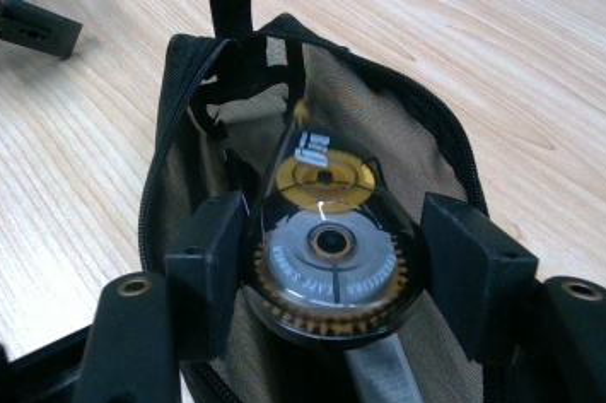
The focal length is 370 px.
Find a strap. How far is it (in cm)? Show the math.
Position in the image: (231, 29)
Edge pixels: (214, 19), (251, 19)
Size in pixels = 251 - 214 = 37 px
Real size ≈ 1.7 cm
Distance = focal length · real size / size in pixels = 370 · 1.7 / 37 = 17.0 cm
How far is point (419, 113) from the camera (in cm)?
11.9
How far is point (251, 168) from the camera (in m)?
0.192
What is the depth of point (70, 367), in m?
0.067
